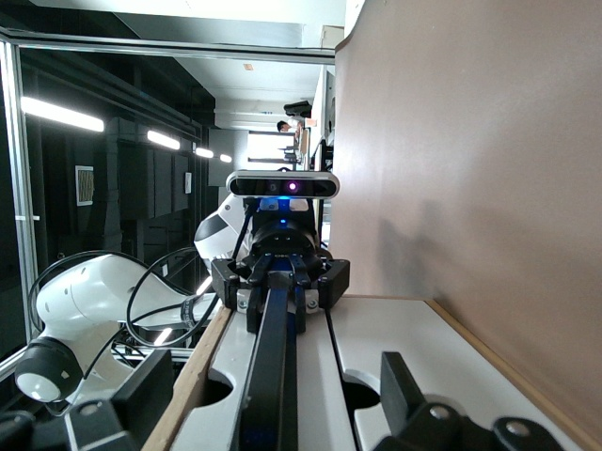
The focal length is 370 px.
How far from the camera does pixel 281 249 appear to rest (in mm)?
371

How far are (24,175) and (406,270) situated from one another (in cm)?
155.4

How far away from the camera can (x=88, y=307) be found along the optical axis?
0.604 meters

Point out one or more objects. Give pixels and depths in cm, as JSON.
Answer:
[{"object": "handle", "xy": [273, 356], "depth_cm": 16.4}]

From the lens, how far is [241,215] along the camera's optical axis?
487mm

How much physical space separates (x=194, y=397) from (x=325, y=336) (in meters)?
0.106

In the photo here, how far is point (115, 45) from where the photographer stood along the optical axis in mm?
1295

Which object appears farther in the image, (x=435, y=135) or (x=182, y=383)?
(x=435, y=135)

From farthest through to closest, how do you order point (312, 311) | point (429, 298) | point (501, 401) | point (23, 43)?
point (23, 43)
point (429, 298)
point (312, 311)
point (501, 401)

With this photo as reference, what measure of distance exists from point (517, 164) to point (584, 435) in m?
0.157

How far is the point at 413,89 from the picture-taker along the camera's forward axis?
46.1 centimetres

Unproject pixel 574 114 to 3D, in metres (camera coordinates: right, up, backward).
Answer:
(0.145, 0.060, -0.192)

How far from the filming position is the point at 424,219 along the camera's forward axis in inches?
15.94

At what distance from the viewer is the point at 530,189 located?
226 mm

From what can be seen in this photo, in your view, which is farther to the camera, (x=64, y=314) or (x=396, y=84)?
(x=64, y=314)

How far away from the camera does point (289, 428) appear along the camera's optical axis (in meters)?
0.151

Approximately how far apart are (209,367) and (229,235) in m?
0.285

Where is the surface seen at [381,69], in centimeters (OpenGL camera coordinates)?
(13.9, 28.3, -64.8)
